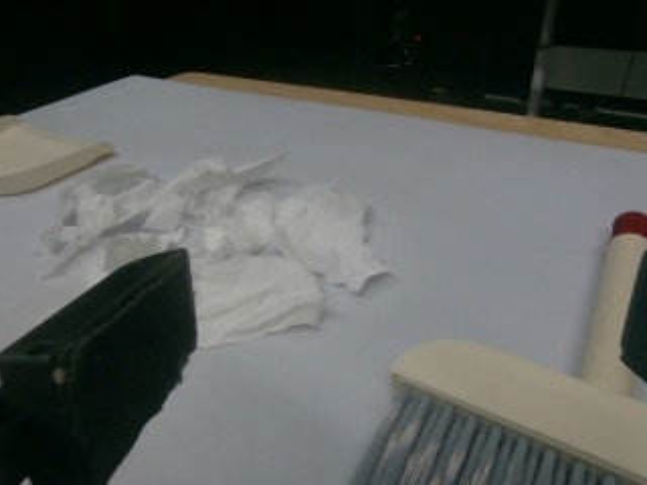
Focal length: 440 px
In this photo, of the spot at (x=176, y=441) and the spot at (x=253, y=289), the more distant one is the spot at (x=253, y=289).
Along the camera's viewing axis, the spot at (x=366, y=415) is 19.0 centimeters out.
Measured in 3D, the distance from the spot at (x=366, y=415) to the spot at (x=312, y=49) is 155.6 centimeters.
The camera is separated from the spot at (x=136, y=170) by 38.2 centimeters.
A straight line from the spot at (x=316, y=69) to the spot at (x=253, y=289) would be 148.8 centimeters long.
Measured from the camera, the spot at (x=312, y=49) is 155.0 centimeters away.
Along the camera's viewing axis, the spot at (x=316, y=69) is 158.9 centimeters out.
